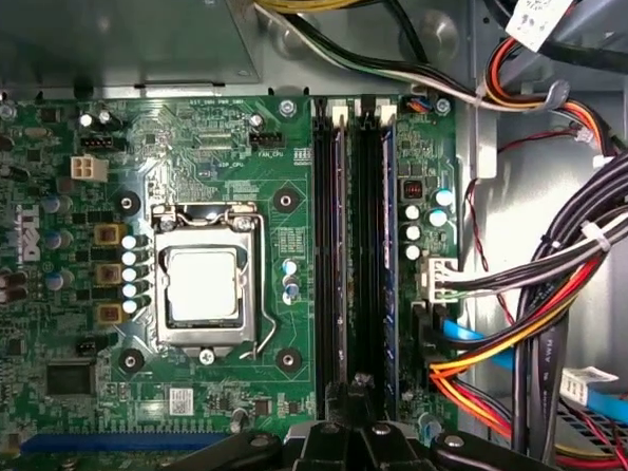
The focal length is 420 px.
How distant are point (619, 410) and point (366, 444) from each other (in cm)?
11.9

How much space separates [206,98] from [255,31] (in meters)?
0.038

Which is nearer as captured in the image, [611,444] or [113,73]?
[611,444]

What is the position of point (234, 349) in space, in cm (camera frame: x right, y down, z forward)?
(-3.7, 5.4, 19.8)

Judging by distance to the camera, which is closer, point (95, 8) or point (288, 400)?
point (95, 8)

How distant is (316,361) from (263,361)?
25 millimetres

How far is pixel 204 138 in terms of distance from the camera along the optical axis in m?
0.198

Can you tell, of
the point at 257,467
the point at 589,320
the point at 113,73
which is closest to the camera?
the point at 257,467

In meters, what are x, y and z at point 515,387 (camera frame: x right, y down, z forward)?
(0.074, 0.056, 0.151)

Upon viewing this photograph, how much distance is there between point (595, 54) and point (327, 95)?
4.11 inches

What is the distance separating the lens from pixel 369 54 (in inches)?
8.08

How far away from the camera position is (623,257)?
0.213 meters

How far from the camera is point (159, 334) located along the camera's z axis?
7.65 inches

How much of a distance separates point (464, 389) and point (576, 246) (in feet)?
0.224

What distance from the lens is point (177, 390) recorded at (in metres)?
0.199

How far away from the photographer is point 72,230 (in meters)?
0.199

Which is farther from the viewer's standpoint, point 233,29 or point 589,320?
point 589,320

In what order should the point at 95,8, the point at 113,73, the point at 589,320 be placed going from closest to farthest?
the point at 95,8, the point at 113,73, the point at 589,320

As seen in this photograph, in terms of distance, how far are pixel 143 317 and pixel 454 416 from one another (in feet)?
0.502

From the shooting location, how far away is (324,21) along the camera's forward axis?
0.675 ft

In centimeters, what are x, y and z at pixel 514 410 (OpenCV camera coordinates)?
(7.3, 6.3, 14.9)

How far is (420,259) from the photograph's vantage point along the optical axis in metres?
0.189

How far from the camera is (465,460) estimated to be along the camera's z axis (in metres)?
0.094
